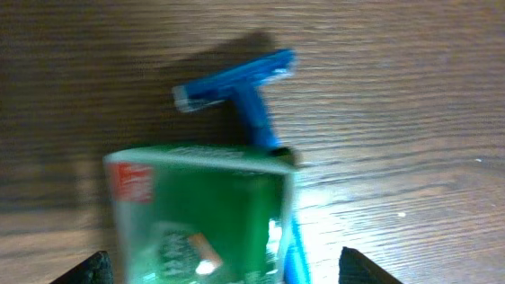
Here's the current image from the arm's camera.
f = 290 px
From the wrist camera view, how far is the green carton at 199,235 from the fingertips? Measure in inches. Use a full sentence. The green carton at 199,235 is located 0.7 inches from the end effector's fingertips.
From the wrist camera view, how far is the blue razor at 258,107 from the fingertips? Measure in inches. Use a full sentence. The blue razor at 258,107 is located 2.2 inches from the end effector's fingertips.
